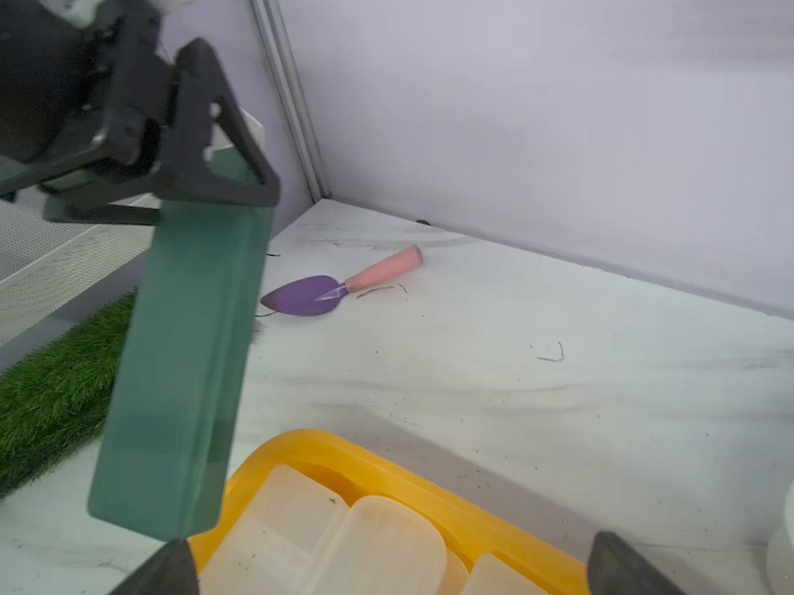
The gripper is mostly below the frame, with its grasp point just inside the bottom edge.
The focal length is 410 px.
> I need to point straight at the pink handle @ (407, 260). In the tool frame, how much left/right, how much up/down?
It's 2.2 cm to the right and 7.1 cm down in the gripper's frame.
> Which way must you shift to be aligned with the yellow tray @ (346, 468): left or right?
Left for the yellow tray @ (346, 468).
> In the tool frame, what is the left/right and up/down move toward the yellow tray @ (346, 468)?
In the end effector's frame, pointing the fingers straight at the yellow tray @ (346, 468) calls for a shift of 3.1 cm to the left and 13.7 cm down.
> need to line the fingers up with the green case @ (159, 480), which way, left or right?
My answer: left.
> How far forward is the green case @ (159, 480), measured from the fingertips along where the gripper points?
Still 8.5 cm.
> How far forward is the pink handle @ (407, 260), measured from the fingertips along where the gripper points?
About 42.0 cm along the axis.
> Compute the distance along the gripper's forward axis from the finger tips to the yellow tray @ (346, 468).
It's 16.5 cm.
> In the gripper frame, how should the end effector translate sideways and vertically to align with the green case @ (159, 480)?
To line the gripper up with the green case @ (159, 480) in its own frame, it should move 11.2 cm to the left and 6.6 cm down.
